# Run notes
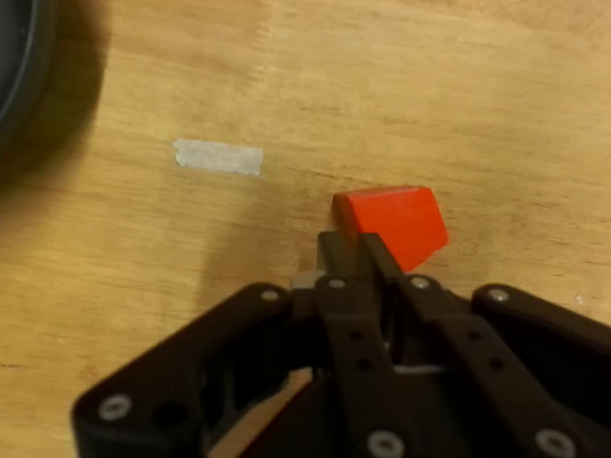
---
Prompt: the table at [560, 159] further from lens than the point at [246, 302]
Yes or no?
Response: Yes

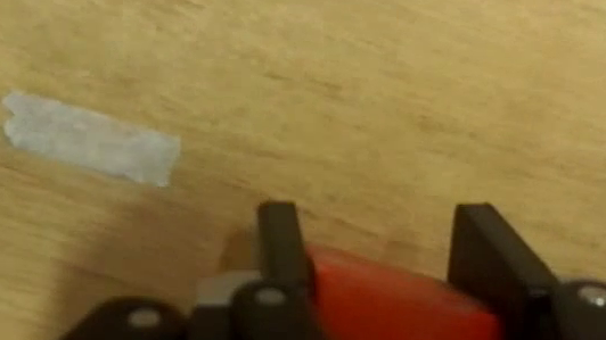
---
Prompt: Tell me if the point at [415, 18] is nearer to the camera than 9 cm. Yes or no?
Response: No

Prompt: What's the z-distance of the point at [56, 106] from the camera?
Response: ~19.1 cm

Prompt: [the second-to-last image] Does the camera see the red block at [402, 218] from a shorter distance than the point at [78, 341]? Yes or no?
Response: Yes

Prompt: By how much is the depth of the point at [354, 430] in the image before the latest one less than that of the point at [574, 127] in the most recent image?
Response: 14.4 cm

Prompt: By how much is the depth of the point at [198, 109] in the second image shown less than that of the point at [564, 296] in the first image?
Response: 4.7 cm

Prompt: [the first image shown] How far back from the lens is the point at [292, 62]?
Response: ~21.4 cm

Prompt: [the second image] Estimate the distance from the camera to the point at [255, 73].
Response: ~19.9 cm

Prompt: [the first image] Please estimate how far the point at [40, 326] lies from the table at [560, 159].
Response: ~26.2 cm

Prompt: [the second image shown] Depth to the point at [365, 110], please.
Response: ~20.5 cm

